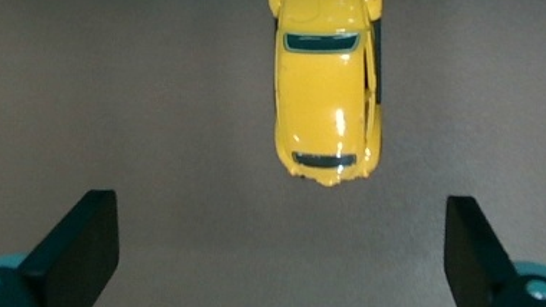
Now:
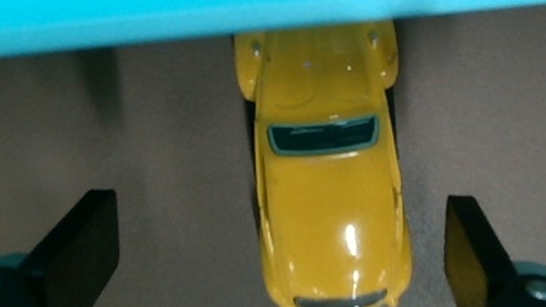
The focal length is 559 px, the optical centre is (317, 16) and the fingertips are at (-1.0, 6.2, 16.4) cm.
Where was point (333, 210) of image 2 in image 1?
[322, 92]
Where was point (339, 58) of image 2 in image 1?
out of view
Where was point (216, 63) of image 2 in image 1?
out of view
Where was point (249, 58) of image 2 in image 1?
out of view
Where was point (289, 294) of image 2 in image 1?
[288, 145]
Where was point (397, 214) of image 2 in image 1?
[369, 101]
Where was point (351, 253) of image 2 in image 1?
[332, 122]
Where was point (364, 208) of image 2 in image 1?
[344, 93]
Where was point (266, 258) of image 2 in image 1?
[277, 125]
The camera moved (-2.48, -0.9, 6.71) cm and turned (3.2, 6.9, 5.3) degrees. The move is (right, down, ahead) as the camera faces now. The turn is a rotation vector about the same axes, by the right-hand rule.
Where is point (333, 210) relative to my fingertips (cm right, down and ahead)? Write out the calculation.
Same point in image 1: (322, 92)
Lens distortion: small
Without the rotation = (322, 92) rotated by (-3.2, -6.9, -5.3) degrees = (263, 127)
Parallax in y = 127 - 210 = -83 px
Pixels from centre = 127 - 16 = 111 px
Depth = (focal length * move down - pixels from centre * move ahead) / parallax = (559 * (-0.9) - 111 * 6.71) / (-83) = (-503.1 - 744.81) / (-83) = -1247.91 / (-83) = 15.0 cm
Right of the camera = (x - centre x) * depth / focal length = (333 - 317) * 15.0 / 559 = 0.4 cm
Down from the camera = (y - centre y) * depth / focal length = (210 - 16) * 15.0 / 559 = 5.2 cm
From the fingertips = (right, down, depth) - fingertips = (0.4, 5.2, 15.0) - (-1.0, 6.2, 16.4) = (1.4, -1.0, -1.4) cm
Between the fingers? maybe
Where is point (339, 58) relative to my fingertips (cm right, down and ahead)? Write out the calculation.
Same point in image 1: out of view, so can't triangulate
Estimated depth: about 16.1 cm
Right of the camera = (x - centre x) * depth / focal length = (339 - 317) * 16.1 / 559 = 0.6 cm
Down from the camera = (y - centre y) * depth / focal length = (58 - 16) * 16.1 / 559 = 1.2 cm
From the fingertips = (right, down, depth) - fingertips = (0.6, 1.2, 16.1) - (-1.0, 6.2, 16.4) = (1.6, -5.0, -0.3) cm
Between the fingers? no
